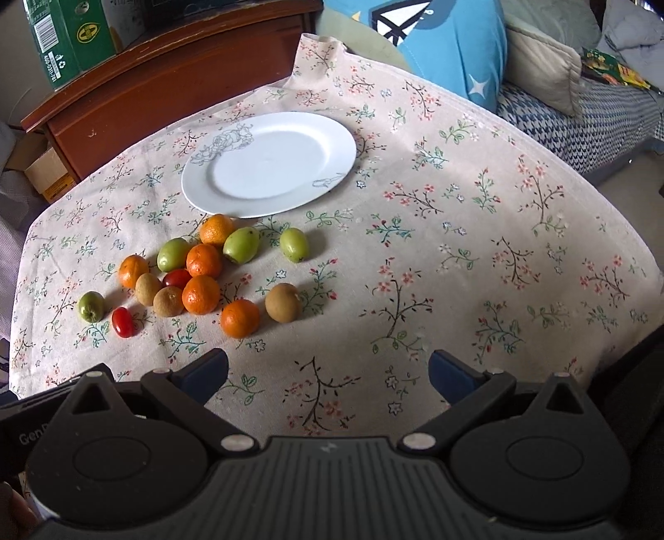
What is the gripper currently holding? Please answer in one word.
Nothing
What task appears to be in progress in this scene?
The gripper appears to be about to pick up the pieces of produce on the table, possibly to place them on the empty plate.
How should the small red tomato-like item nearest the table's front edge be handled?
It should be grasped gently with light pressure so that its skin is not crushed.
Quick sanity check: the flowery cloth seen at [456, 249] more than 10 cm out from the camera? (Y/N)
Y.
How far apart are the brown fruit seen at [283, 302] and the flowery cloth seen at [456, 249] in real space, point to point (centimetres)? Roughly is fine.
As the crow flies, the brown fruit seen at [283, 302] to the flowery cloth seen at [456, 249] is 16 cm.
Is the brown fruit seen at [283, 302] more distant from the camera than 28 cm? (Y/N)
N.
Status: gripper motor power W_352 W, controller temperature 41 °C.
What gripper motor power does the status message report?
W_352 W
